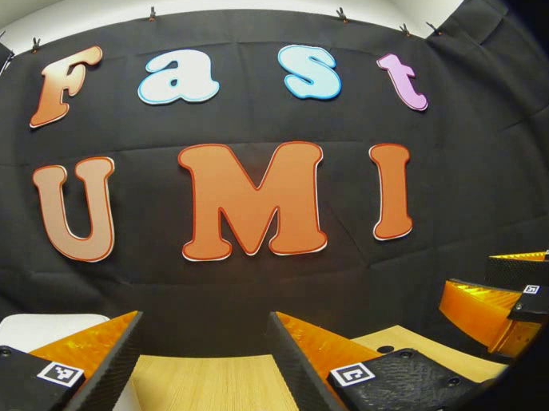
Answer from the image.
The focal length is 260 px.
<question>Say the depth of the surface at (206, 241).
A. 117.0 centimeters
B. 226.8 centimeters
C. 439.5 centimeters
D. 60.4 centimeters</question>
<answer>D</answer>
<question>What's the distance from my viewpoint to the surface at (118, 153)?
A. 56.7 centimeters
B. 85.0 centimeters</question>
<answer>A</answer>
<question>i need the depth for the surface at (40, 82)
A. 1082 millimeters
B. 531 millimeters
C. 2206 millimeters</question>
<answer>B</answer>
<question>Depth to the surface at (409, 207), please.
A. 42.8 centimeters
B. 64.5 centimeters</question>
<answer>B</answer>
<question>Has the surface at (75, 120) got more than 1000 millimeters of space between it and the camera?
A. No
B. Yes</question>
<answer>A</answer>
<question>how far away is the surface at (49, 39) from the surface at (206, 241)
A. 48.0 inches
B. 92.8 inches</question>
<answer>A</answer>
